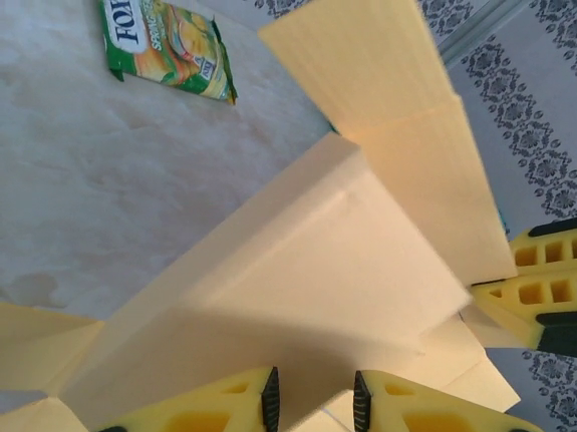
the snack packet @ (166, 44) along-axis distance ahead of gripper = 39.6 centimetres
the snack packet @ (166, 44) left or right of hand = Left
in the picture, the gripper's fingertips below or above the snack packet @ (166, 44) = Below
